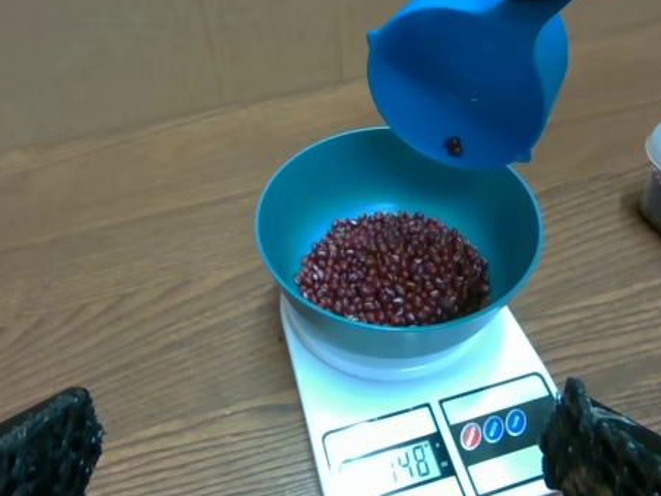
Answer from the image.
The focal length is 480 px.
Along the camera's viewing axis, pixel (x=133, y=73) is 522 mm out.
The image puts pixel (x=342, y=205) at a depth of 361 mm.
Of pixel (x=277, y=85) and pixel (x=2, y=466), nearest the camera position is pixel (x=2, y=466).
Looking through the camera, pixel (x=631, y=24) is about 655 mm away.
The estimated distance from pixel (x=2, y=466) to pixel (x=294, y=186) is 270 mm.
